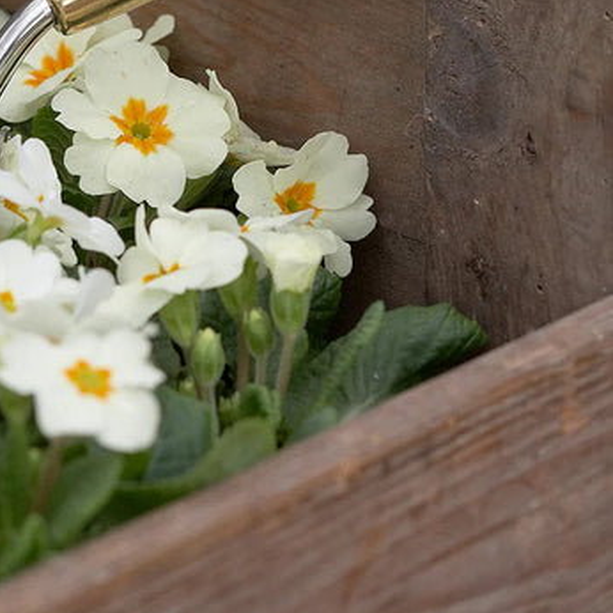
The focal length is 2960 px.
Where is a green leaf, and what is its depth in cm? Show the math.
Pixel: (376, 364)
Opposite edges: (282, 411), (468, 318)
Span in the image = √((468 − 282)² + (411 − 318)²) = 208 px
Physical span ≈ 4.9 cm
Depth = focal length × physical span / span in the image = 2960 × 4.9 / 208 = 69.7 cm
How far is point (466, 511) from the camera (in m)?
0.631
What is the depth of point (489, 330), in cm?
72.9
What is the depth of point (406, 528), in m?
0.621
